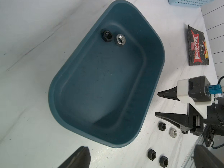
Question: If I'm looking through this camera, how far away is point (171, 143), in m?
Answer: ~0.358 m

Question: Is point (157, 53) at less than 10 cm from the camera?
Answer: no

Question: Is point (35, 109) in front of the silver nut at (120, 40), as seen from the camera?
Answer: yes

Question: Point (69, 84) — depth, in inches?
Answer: ~9.4 in

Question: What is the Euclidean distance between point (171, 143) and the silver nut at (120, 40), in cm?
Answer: ~33.2 cm

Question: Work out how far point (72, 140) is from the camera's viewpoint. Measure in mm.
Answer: ~236 mm

